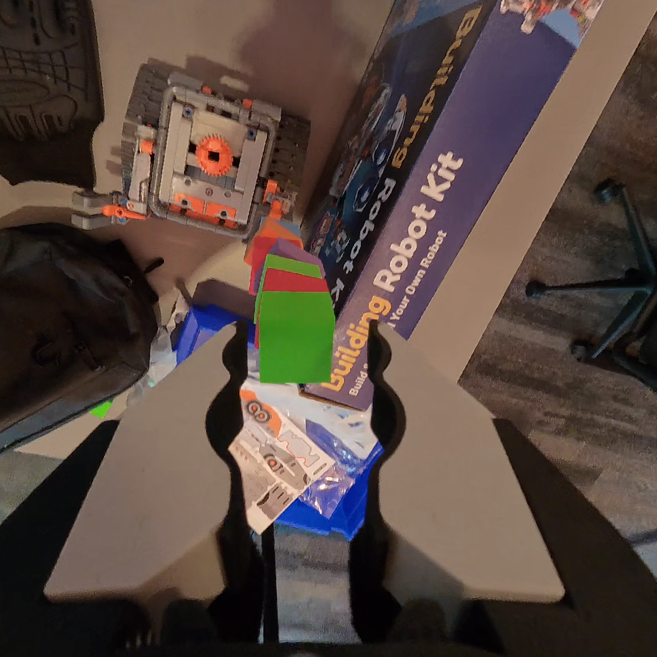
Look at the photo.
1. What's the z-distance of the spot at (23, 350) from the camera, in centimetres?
about 46.1 centimetres
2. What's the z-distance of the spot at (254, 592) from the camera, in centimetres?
about 37.8 centimetres
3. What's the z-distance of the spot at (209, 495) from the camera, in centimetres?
about 7.2 centimetres
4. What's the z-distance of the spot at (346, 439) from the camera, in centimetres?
about 49.7 centimetres
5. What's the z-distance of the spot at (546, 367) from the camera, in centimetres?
about 195.3 centimetres
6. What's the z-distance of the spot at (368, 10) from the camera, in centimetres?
about 44.5 centimetres
